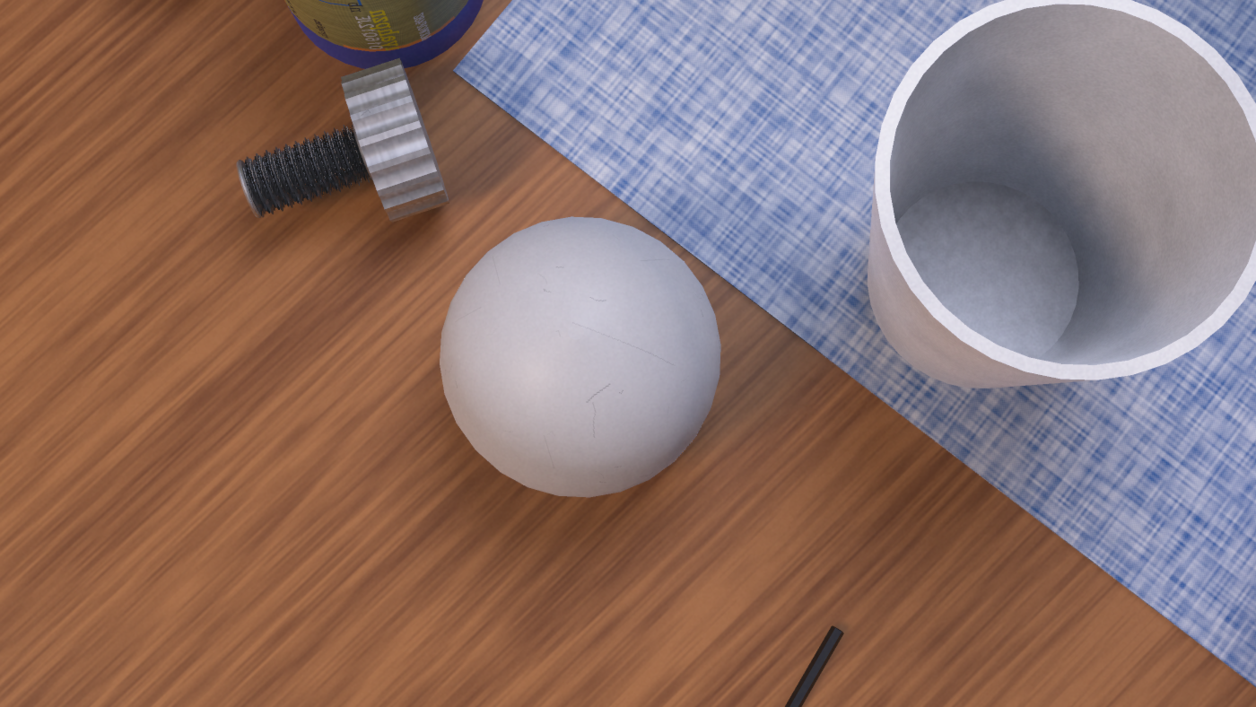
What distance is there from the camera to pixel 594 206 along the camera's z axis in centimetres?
42.8

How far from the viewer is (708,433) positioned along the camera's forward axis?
0.418 m

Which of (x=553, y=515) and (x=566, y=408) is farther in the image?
(x=553, y=515)

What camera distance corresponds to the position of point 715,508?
0.415 m

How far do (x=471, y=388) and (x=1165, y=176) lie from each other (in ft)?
0.537

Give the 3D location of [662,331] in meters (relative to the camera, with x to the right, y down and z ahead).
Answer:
(0.008, -0.005, 0.361)

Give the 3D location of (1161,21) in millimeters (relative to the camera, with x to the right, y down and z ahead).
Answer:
(110, -68, 334)

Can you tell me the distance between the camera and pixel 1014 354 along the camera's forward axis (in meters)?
0.323

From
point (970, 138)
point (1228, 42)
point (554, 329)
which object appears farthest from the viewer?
point (1228, 42)

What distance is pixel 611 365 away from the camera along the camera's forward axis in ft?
1.166

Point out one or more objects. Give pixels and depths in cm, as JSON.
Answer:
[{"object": "bolt", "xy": [348, 157], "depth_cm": 40.5}, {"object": "cup", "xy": [1061, 196], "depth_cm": 41.3}]

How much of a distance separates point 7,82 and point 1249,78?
331 mm

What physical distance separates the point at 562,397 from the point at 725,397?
75mm

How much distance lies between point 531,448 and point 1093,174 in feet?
0.499

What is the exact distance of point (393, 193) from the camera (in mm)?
400

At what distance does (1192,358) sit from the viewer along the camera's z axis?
0.420 metres

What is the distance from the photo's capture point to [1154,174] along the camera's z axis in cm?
37.2

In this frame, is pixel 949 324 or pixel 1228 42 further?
pixel 1228 42
